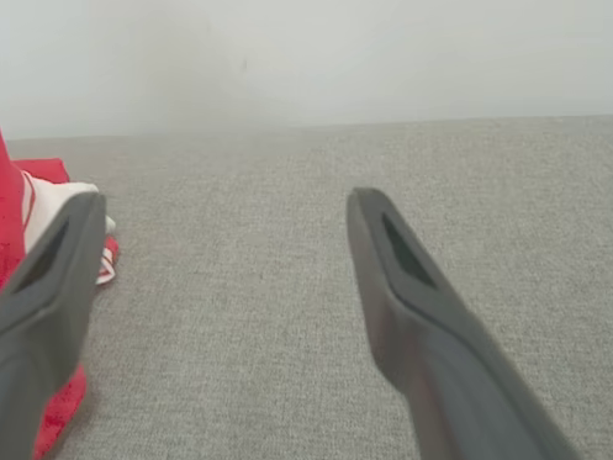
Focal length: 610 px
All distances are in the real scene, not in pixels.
Straight-line distance, pixel 175,86 to pixel 375,211: 521 millimetres.
The Euclidean distance from pixel 374,427 to pixel 115,459 measures 89 millimetres.
The distance between the lens and pixel 201,306 is 267 millimetres.
Between pixel 169,139 and pixel 201,306, the distance is 196 millimetres.
The distance between the lens and pixel 175,86 is 585 millimetres.
From the lens, pixel 374,427 is about 217 millimetres away.
Between pixel 169,139 and pixel 375,211, the one that lies farther from the camera is pixel 169,139.
Of pixel 115,459 and pixel 141,269, the one farther from the camera is pixel 141,269.
